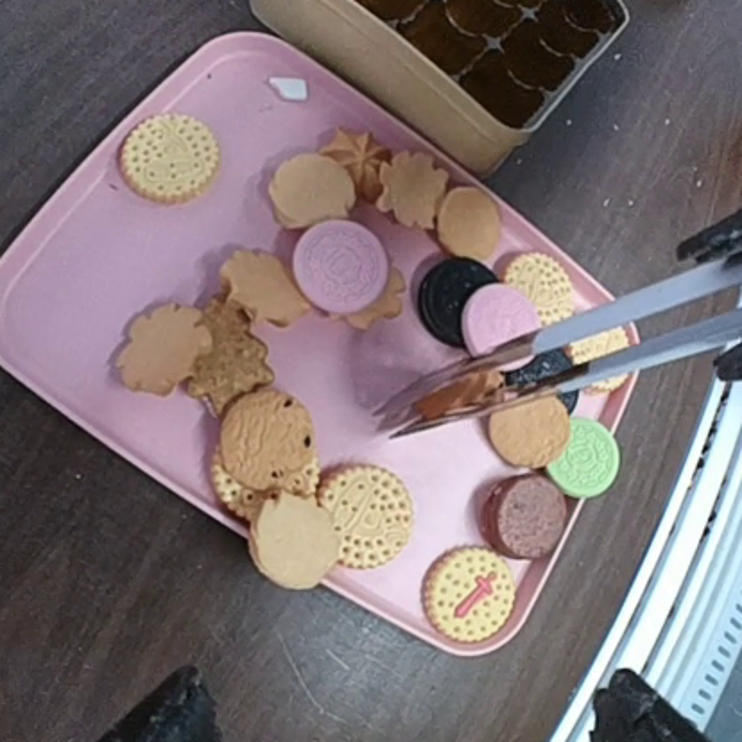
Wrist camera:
If an object at the centre and the dark red round cookie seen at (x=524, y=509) were listed from right to left, would the dark red round cookie be listed after or before the centre object?
Answer: before
To move the dark red round cookie away from the middle of the image, do I slide it left or right?
Answer: right
